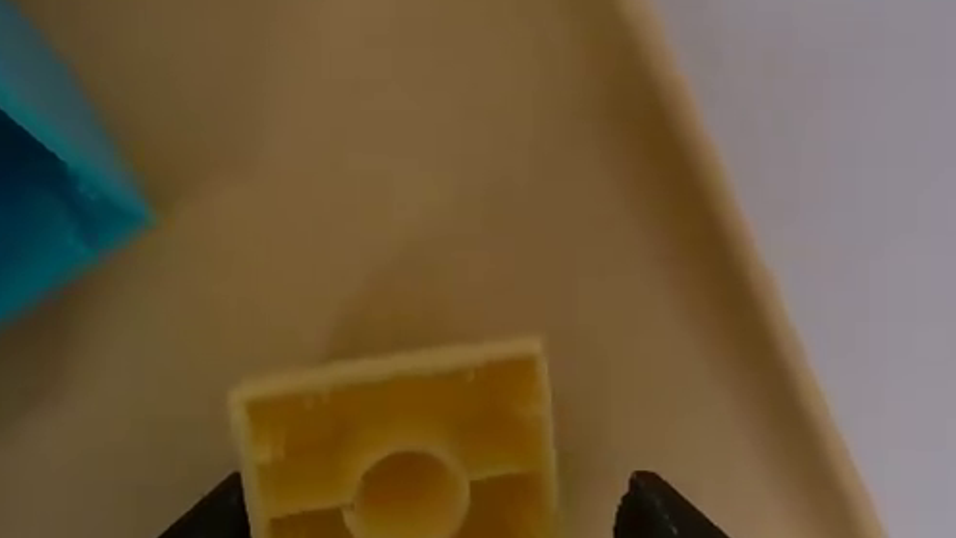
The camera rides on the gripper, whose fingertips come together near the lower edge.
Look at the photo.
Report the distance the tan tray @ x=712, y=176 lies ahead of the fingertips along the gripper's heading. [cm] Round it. 2
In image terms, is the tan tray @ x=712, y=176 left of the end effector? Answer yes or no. No
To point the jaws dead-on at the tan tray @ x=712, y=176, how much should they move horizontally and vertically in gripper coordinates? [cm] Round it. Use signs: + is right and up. (4, 4)
